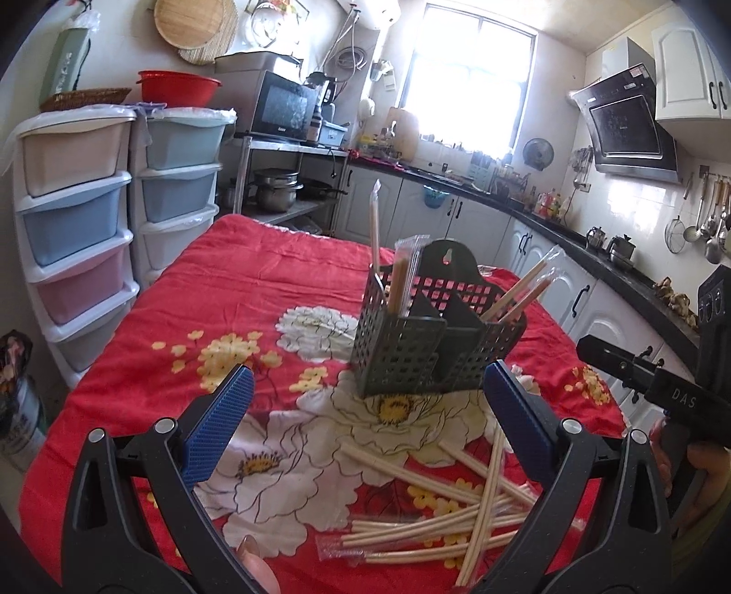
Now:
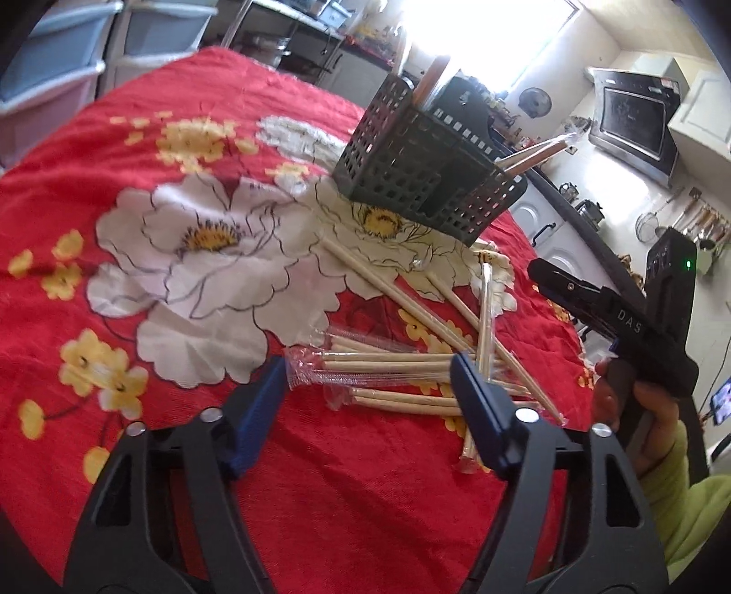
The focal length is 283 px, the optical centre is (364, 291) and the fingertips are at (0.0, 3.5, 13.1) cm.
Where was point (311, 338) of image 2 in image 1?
[337, 524]
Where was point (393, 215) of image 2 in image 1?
[404, 398]
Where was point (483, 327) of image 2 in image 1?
[489, 477]
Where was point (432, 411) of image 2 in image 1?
[431, 559]
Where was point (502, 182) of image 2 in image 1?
[500, 331]
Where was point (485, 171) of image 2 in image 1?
[479, 332]
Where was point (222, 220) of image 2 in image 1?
[263, 451]
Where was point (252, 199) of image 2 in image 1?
[282, 425]
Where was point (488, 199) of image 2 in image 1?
[491, 349]
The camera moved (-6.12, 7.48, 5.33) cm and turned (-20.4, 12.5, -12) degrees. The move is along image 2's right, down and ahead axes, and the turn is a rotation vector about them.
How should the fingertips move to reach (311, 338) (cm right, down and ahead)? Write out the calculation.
In image 1: (337, 524)
Lens distortion: too large to triangulate
Depth ≈ 13.7 cm
Right of the camera = (x - centre x) · depth / focal length = (311 - 364) · 13.7 / 283 = -2.6 cm
Down from the camera = (y - centre y) · depth / focal length = (338 - 291) · 13.7 / 283 = 2.3 cm
From the fingertips = (right, down, depth) - fingertips = (-2.6, 2.3, 13.7) - (0.0, 3.5, 13.1) = (-2.6, -1.2, 0.6) cm
Between the fingers? maybe
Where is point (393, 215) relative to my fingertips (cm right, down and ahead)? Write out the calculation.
In image 1: (404, 398)
Lens distortion: too large to triangulate
Depth ≈ 24.6 cm
Right of the camera ≈ 2.6 cm
Down from the camera ≈ -6.8 cm
From the fingertips = (right, down, depth) - fingertips = (2.6, -6.8, 24.6) - (0.0, 3.5, 13.1) = (2.6, -10.3, 11.5) cm
Between the fingers? no
